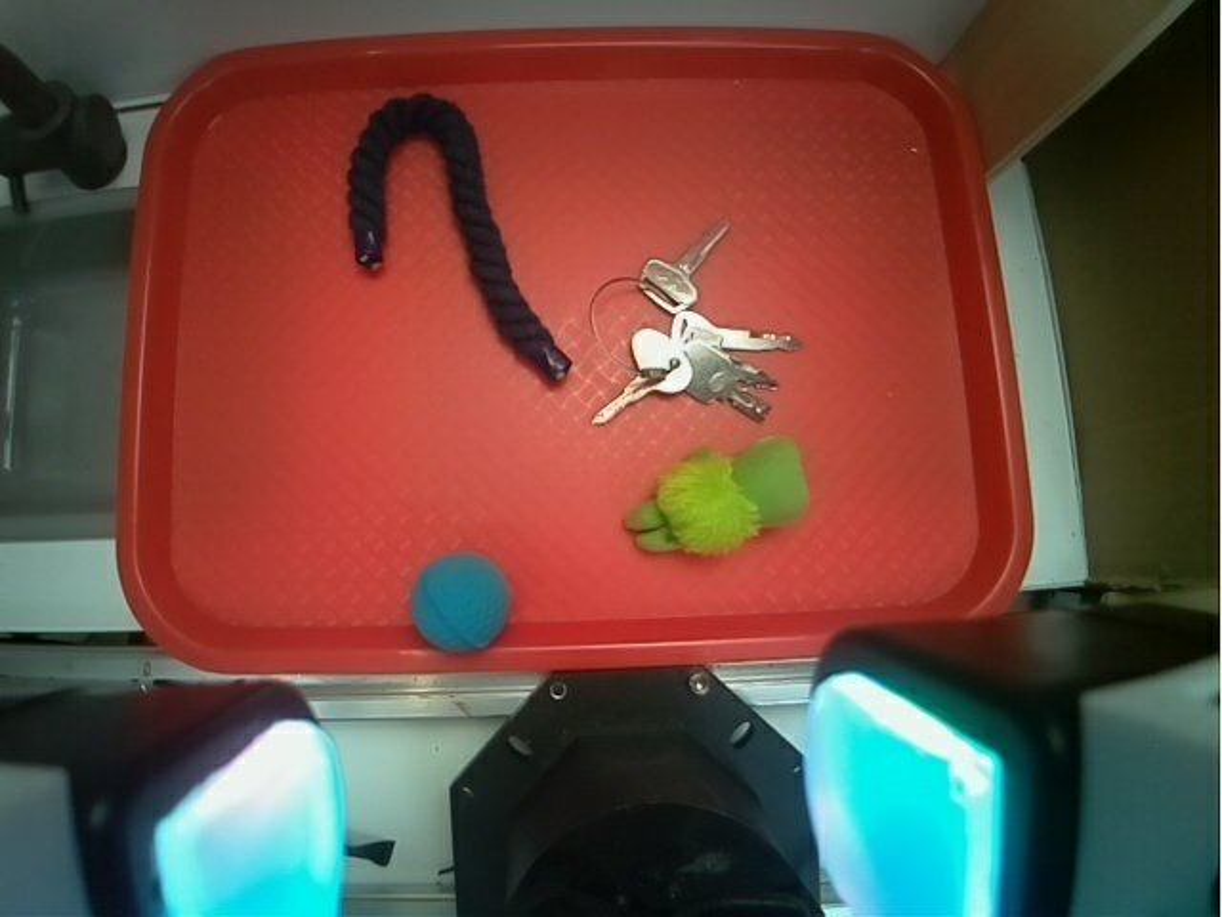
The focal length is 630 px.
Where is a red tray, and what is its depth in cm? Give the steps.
Pixel: (917, 115)
Edge pixels: (127, 358), (1011, 344)
Span in the image = sqrt((1011 - 127)**2 + (358 - 344)**2) = 884 px
True span ~ 41.2 cm
Depth = focal length * true span / span in the image = 630 * 41.2 / 884 = 29.4 cm
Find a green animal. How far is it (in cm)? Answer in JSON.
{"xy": [722, 501], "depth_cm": 27.1}
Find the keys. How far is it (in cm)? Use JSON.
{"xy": [692, 356], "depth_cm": 29.4}
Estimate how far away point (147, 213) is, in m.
0.28
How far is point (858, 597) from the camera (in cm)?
28.9
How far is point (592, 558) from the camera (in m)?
0.29
